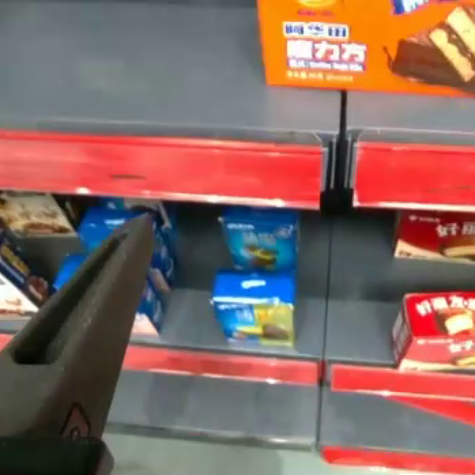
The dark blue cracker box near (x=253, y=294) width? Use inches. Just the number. 3.8
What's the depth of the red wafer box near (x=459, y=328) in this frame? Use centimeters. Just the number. 53.1
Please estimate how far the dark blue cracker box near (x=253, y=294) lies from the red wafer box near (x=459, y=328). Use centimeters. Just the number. 25.2
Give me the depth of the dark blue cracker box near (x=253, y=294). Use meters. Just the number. 0.539
